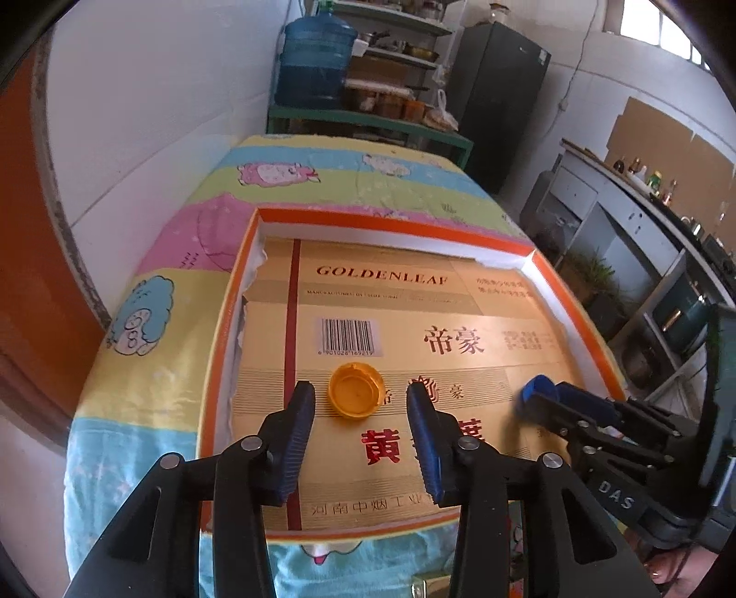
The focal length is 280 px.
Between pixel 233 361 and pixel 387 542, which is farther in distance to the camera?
pixel 233 361

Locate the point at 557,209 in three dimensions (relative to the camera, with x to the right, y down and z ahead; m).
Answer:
(1.070, -0.584, 1.214)

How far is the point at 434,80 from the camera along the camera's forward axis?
147.8 centimetres

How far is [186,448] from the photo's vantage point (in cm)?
11.5

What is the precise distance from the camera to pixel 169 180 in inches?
9.11

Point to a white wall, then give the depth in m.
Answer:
[161,115], 0.173 m

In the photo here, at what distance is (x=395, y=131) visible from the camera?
68.47 inches

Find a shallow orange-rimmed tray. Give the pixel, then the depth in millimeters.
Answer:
(391,226), 246 millimeters

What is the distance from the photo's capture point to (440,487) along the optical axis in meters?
0.064

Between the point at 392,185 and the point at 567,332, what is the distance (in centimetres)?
31.2

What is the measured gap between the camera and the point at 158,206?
0.219 m

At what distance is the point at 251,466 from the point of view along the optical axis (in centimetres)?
6.7

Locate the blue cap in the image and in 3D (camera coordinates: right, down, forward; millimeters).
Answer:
(536, 388), at (123, 51, 169)

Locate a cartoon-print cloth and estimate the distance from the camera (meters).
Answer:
(322, 170), 0.386 meters

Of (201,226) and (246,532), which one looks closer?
(246,532)

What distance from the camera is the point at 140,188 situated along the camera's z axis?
0.584 ft

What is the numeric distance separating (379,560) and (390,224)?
24.8cm

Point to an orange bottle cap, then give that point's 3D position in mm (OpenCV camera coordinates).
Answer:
(355, 390), at (-4, 40, 149)

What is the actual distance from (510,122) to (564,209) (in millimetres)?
1026

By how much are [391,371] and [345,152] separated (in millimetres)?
468

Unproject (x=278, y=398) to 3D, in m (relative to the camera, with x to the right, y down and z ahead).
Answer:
(-0.045, 0.045, 0.144)

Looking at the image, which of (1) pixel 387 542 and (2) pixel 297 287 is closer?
(1) pixel 387 542
